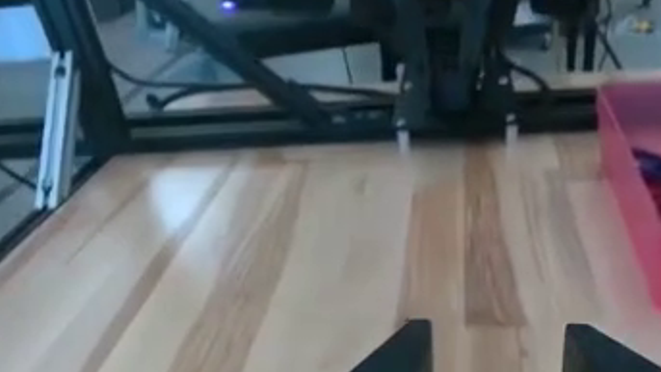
How far away from the viewer does the spot at pixel <336, 311> sit?
16.1 inches
How far away from the viewer does the spot at pixel <106, 268> sit?
19.7 inches
How far away from the viewer does the spot at pixel <500, 168> sit?
21.8 inches
How far away from the viewer does the spot at pixel <185, 128> sit?
27.6 inches
How far away from the viewer does the spot at pixel <594, 87> sit?
25.2 inches
How far away from the viewer does the spot at pixel <0, 182> sit?
29.0 inches
Work out how far the spot at pixel <336, 311> is from the spot at pixel <523, 178>.
8.7 inches
Please report the distance between the lens and the spot at pixel <523, 178>.
20.8 inches
